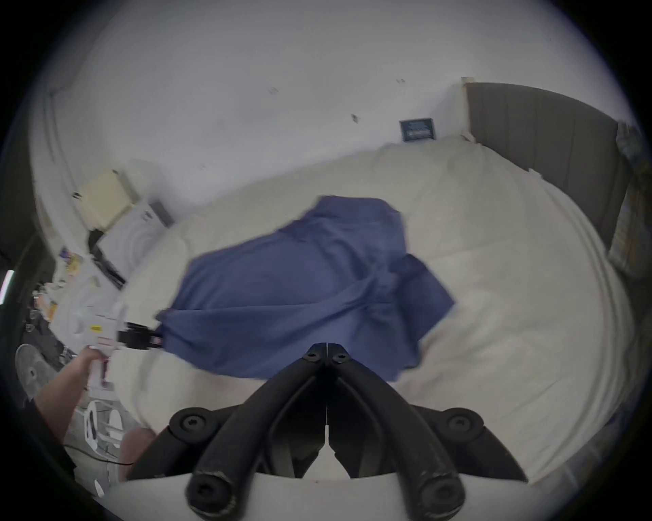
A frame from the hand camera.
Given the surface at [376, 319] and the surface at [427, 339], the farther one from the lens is the surface at [376, 319].
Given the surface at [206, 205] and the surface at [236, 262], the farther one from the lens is the surface at [206, 205].
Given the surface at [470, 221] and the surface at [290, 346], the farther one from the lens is the surface at [470, 221].
